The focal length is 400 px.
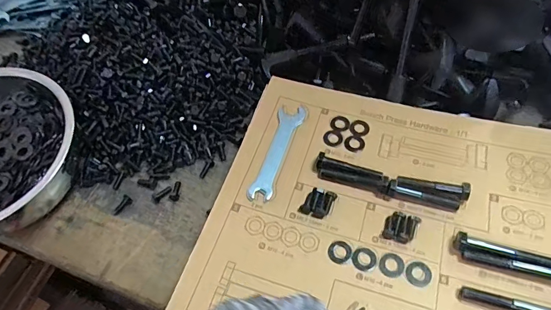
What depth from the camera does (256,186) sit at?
1.185ft

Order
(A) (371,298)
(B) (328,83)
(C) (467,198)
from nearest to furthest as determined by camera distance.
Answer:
(A) (371,298) → (C) (467,198) → (B) (328,83)

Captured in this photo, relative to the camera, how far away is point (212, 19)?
19.70 inches

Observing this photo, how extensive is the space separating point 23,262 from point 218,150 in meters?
0.45

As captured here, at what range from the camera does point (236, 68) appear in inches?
17.90

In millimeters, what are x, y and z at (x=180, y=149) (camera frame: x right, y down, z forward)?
(-101, -6, 427)

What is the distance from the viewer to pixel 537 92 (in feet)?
1.38

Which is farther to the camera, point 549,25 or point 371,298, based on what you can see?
point 549,25

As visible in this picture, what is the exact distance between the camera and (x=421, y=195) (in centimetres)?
35.3

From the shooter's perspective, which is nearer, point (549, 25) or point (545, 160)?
point (545, 160)

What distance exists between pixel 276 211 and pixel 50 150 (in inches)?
8.61

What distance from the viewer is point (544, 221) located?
33.2cm

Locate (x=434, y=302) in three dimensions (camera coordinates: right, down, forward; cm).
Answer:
(11.9, 11.1, 30.2)

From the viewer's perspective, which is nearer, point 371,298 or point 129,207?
point 371,298

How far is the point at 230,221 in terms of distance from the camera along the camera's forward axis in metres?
0.34

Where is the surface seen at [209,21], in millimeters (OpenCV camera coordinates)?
(-81, -166, 499)

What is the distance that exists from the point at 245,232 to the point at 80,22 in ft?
1.02

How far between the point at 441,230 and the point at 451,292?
0.05 metres

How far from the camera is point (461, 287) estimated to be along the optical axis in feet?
1.01

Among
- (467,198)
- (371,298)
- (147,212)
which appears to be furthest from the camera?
(147,212)

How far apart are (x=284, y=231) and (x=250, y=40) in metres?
0.24

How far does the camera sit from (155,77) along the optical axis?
17.41 inches

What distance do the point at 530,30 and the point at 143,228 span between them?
1.423ft
